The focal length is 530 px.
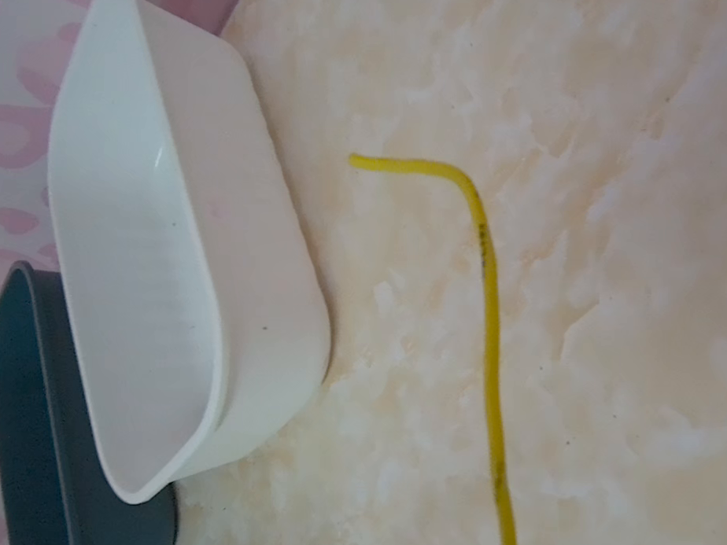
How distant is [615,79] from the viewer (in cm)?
17.3

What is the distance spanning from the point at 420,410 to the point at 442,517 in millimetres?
46

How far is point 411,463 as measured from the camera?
0.803 feet

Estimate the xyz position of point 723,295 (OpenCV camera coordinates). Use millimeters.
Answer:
(109, 6, 140)

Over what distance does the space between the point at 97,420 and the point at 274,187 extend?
0.548 ft

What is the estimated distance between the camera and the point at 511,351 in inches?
7.99

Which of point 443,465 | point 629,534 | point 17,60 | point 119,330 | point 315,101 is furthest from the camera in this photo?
point 17,60

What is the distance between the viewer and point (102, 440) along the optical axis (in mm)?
348

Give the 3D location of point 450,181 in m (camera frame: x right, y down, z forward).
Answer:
(0.039, -0.037, 0.233)

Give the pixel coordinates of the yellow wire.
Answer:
[491, 342]

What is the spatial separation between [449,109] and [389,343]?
10.4 centimetres

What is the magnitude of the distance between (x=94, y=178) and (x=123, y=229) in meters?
0.035

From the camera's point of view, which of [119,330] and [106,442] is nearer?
[106,442]

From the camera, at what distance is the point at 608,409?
0.551 ft

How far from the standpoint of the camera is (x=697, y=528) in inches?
5.56

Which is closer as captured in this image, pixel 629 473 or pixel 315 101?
pixel 629 473

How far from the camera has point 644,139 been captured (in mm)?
164

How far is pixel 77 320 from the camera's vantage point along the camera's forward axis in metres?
0.382

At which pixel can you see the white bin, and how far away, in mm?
(156, 262), 426 mm
